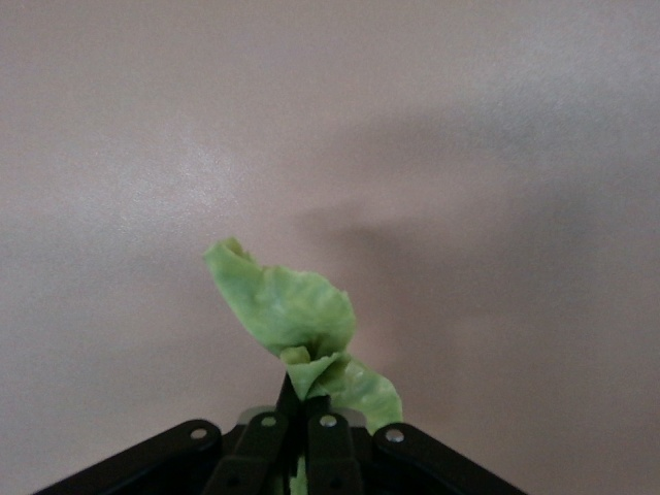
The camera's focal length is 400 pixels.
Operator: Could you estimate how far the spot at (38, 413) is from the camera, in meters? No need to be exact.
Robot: The spot at (38, 413) sits about 0.25 meters away.
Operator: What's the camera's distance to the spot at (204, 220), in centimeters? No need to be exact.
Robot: The spot at (204, 220) sits about 23 centimeters away.
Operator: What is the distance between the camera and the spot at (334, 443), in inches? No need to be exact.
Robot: The spot at (334, 443) sits about 4 inches away.
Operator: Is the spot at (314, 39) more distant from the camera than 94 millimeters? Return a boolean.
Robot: true
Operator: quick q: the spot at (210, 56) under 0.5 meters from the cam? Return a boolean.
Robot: true
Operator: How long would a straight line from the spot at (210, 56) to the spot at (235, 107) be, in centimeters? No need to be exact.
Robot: Around 3 centimeters.
